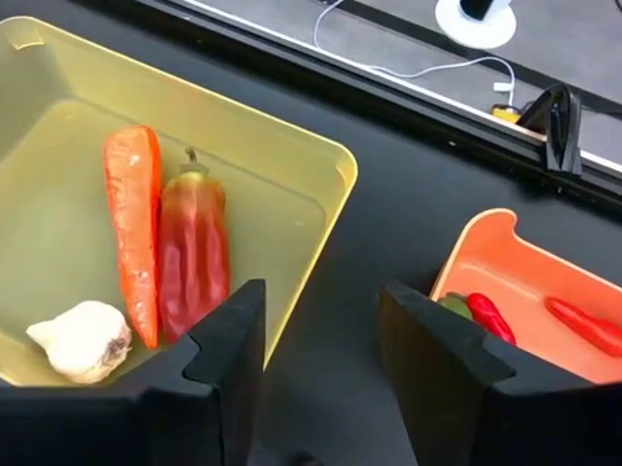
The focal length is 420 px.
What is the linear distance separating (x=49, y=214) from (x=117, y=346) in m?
0.122

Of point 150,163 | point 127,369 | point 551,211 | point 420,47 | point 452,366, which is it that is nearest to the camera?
point 452,366

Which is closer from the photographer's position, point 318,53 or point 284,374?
point 284,374

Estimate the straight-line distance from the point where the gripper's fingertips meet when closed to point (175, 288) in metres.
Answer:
0.157

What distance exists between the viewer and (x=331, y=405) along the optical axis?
25.2 cm

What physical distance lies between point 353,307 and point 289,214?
77 mm

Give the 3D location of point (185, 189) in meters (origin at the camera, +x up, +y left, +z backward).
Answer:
(0.027, 0.078, -0.259)

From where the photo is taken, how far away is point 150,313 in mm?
241

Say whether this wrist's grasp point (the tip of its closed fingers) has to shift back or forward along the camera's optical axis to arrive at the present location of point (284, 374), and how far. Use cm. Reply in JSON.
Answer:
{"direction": "forward", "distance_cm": 14.8}

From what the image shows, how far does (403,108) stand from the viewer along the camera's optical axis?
0.324 m

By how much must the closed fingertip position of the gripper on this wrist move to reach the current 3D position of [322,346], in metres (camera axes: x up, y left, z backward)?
(-0.053, -0.001, -0.156)

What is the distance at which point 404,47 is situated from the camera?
1479 mm

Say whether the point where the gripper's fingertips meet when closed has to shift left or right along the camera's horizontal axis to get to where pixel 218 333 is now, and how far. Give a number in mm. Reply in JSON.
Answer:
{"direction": "left", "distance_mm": 22}

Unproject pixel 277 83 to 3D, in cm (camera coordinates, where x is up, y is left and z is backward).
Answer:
(12.3, 2.8, -34.5)

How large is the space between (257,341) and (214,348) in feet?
0.058

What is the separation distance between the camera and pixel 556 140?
314 mm

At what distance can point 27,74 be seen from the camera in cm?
28.5

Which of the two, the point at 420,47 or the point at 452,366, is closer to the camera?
the point at 452,366

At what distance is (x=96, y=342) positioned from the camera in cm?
22.1

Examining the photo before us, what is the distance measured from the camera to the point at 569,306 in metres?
0.273

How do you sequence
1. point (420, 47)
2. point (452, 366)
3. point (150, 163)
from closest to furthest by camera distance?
point (452, 366) → point (150, 163) → point (420, 47)

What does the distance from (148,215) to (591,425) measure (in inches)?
9.95

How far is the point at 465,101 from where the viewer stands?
1.399 m

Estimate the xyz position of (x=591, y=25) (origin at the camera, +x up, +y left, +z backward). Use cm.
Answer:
(77.1, -103.9, -159.0)

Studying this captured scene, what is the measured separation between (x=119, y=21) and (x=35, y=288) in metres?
0.243

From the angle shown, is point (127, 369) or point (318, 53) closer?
point (127, 369)

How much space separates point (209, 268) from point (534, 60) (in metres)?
1.631
